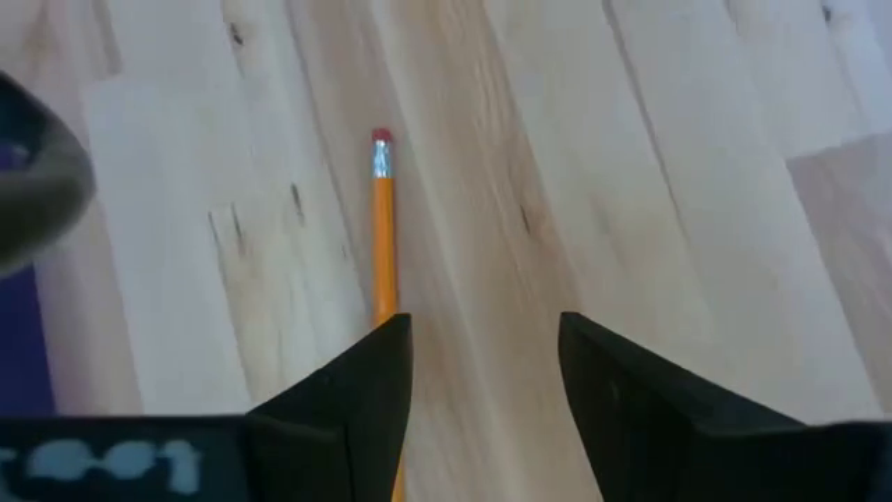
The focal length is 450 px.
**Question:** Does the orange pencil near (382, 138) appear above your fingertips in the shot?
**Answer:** yes

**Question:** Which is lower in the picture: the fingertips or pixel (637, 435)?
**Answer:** pixel (637, 435)

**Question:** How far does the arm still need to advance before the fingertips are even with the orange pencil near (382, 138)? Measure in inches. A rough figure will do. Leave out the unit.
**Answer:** 3

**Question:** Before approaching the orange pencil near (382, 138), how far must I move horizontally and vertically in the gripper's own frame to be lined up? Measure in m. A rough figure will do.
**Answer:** 0.04 left, 0.04 up

